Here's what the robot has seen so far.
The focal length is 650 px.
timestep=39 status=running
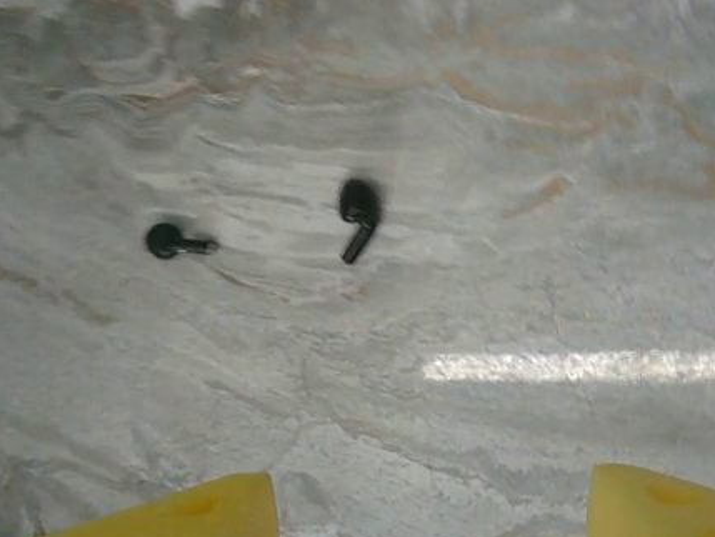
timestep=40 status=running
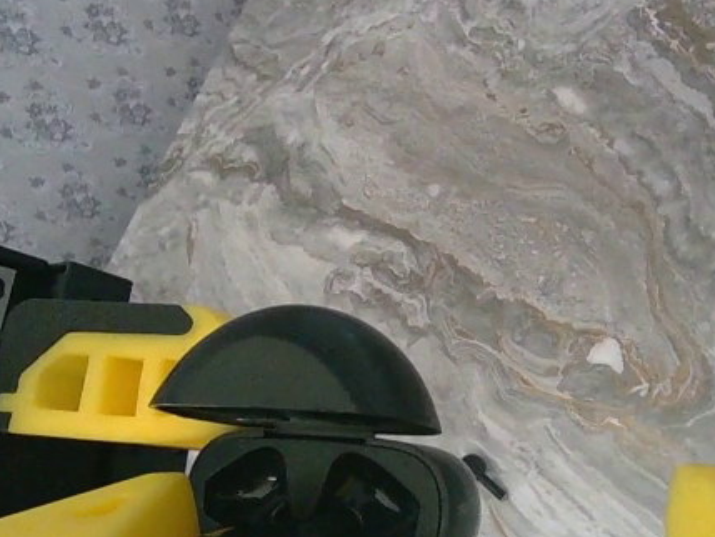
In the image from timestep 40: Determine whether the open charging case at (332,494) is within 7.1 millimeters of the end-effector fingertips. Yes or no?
No.
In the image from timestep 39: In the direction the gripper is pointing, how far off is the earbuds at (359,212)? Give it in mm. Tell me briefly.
About 143 millimeters along the axis.
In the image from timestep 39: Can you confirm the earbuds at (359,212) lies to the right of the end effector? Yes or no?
No.
